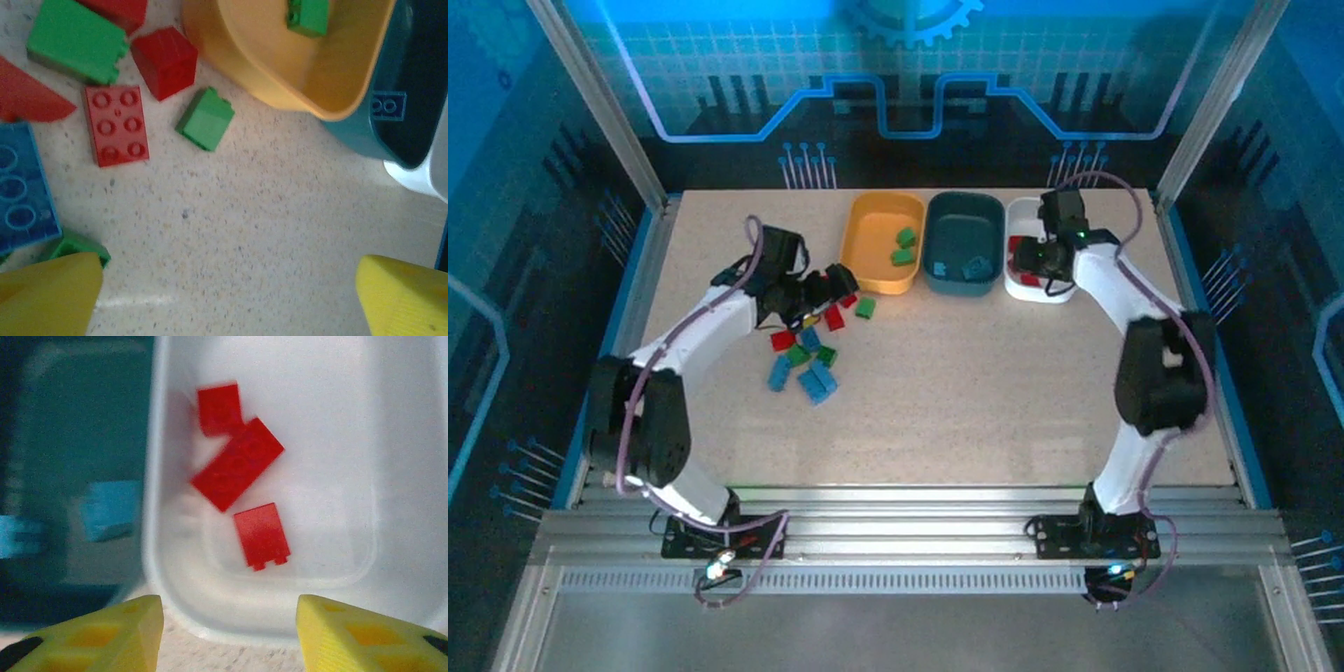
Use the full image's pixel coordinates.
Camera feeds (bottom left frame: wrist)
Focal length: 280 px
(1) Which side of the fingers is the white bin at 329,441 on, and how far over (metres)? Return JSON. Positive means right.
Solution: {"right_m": 0.078}
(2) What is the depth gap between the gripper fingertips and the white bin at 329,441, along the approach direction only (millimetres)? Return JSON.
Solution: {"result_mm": 141}
